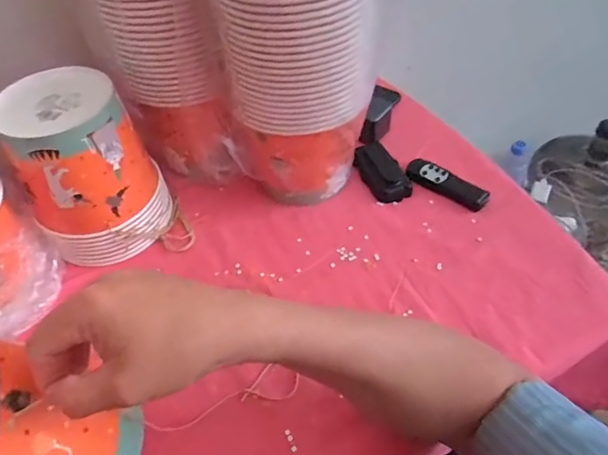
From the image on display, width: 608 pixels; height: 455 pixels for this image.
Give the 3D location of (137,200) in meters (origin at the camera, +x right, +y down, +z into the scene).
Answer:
(-0.201, -0.033, 0.569)

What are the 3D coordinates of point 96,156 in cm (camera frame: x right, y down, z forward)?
(-22.2, -7.5, 50.3)

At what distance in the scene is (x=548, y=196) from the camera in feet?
3.957

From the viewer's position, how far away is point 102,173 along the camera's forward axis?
517mm

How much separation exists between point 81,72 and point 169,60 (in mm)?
105

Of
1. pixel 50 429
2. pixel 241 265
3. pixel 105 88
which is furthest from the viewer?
pixel 241 265

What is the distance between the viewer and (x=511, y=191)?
66.4 cm

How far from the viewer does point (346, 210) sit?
2.105 feet

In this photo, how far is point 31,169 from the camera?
1.630 feet

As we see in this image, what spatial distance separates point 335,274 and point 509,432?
269 millimetres

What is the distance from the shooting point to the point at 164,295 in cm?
28.3

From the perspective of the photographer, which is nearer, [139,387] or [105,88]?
[139,387]

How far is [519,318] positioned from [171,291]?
406 millimetres

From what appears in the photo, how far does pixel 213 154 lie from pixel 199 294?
1.143 feet

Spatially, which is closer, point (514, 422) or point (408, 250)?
point (514, 422)

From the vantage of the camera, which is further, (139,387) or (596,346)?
(596,346)

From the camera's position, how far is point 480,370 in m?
0.388

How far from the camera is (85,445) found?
0.347 m

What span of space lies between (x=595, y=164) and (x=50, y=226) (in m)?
1.356

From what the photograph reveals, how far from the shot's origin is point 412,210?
64.3 cm

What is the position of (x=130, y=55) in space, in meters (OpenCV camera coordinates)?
(-0.197, -0.195, 0.537)

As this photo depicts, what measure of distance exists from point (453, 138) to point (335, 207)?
22.9cm

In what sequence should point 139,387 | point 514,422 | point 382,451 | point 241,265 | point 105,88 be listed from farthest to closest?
1. point 241,265
2. point 105,88
3. point 382,451
4. point 514,422
5. point 139,387
